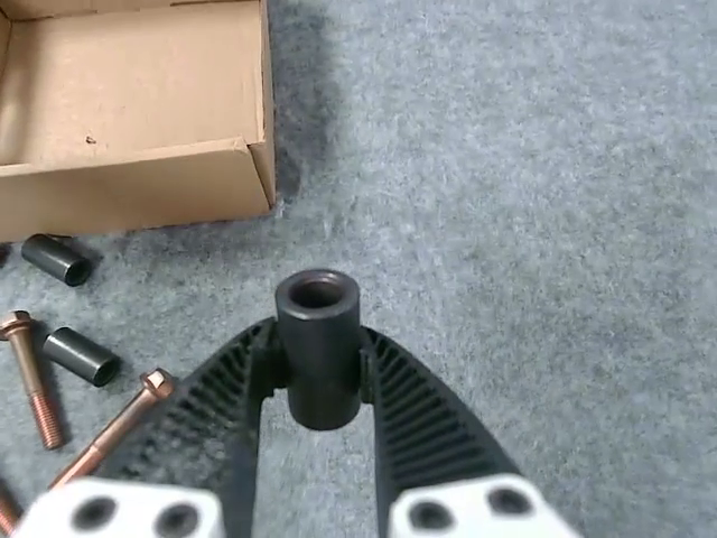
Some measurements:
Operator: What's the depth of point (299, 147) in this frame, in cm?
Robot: In this image, the depth of point (299, 147) is roughly 32.1 cm.
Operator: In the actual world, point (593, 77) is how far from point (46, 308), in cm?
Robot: Straight-line distance, point (593, 77) to point (46, 308): 36.1 cm.
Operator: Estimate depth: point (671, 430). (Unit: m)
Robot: The z-distance from the camera to point (671, 430) is 0.247 m.
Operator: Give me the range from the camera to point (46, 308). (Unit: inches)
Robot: Point (46, 308) appears at a camera distance of 11.4 in.
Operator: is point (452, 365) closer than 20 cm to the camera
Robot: no
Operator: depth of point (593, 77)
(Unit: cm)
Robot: The z-distance from the camera to point (593, 77) is 32.8 cm.
